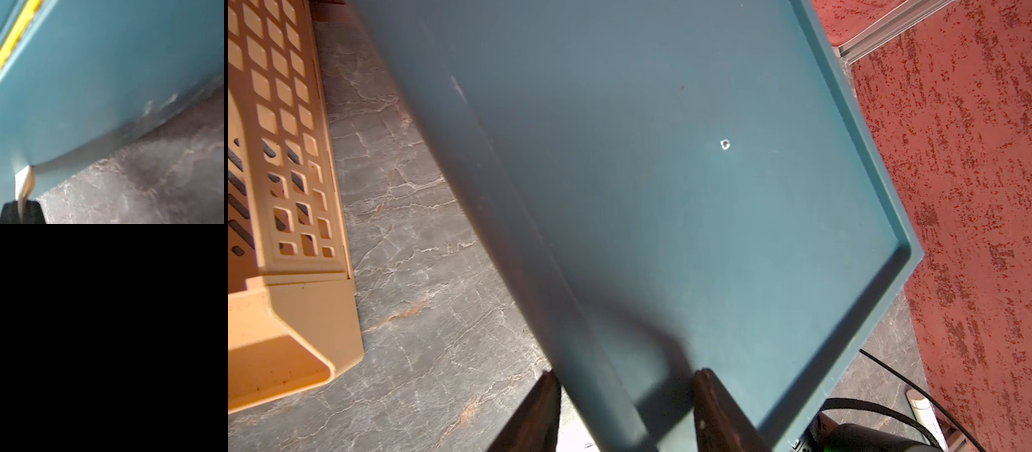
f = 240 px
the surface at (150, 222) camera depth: 0.112 m
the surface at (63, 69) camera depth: 0.052 m
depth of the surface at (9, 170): 0.091 m
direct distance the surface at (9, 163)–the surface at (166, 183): 0.060 m
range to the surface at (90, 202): 0.132 m
